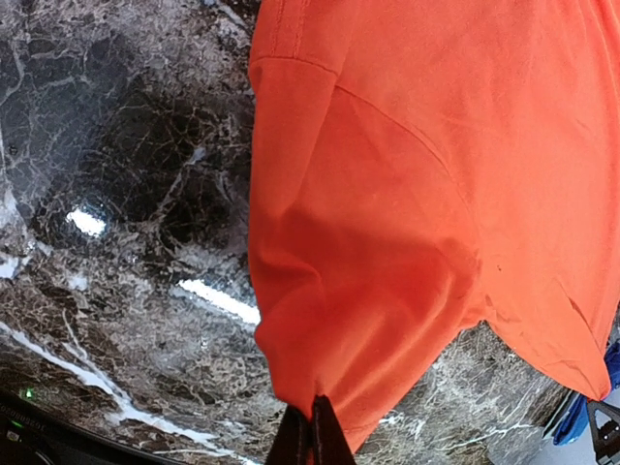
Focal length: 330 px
Prompt: Guess how far the spot at [282, 79] is from the lens. Answer in inches. A rough figure will do. Spell it out.
Response: Four inches.

Prompt: How much distance separates the camera from the spot at [575, 283] in inches? A rough figure will do. Spell it out.
Response: Nine inches.

Prompt: Which is further into the scene, the spot at [193, 127] or the spot at [500, 46]?
Response: The spot at [500, 46].

Prompt: distance the spot at [193, 127] and the spot at [575, 283]
Answer in inches. A rough figure will do. Spell it out.
Response: Thirteen inches.

Prompt: In this picture, how far from the camera is the spot at [504, 251] in inches? A rough figure will do. Spell it out.
Response: Seven inches.

Prompt: Report the point-to-point distance between the spot at [504, 251] and the spot at [217, 417]. Answer in inches. A rough figure will do. Spell it out.
Response: Eight inches.

